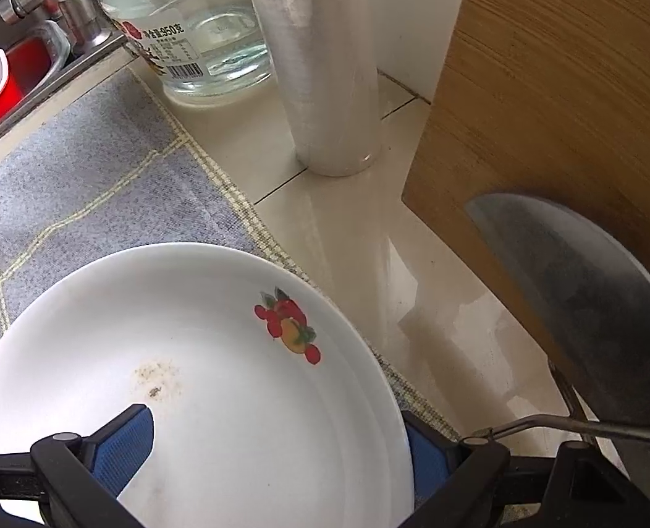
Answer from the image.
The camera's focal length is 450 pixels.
<question>Give the depth of the point at (434,376) relative to the camera.</question>
<answer>Estimated at 182 mm.</answer>
<question>how far away is the point at (48,116) from the point at (281,289)</question>
<answer>About 303 mm apart.</answer>
<question>Depth reading at the point at (642,433)?</question>
<answer>I'd estimate 93 mm.</answer>
<question>Checking: how far is the point at (153,201) from my camera right now?</question>
<answer>Approximately 247 mm.</answer>
<question>Depth comparison between the point at (281,289) and the point at (48,116): which is farther?</question>
<answer>My answer is the point at (48,116).</answer>
<question>Distance to the point at (245,47) exceeds distance to the point at (193,504) by how much?</question>
<answer>About 113 mm further away.</answer>
<question>How far apart, point to point, are the point at (642,433) and the point at (245,47)?</question>
<answer>Roughly 267 mm in a straight line.</answer>
<question>How long would a straight line from the point at (434,376) to the point at (193,504) be?</question>
<answer>Around 107 mm.</answer>
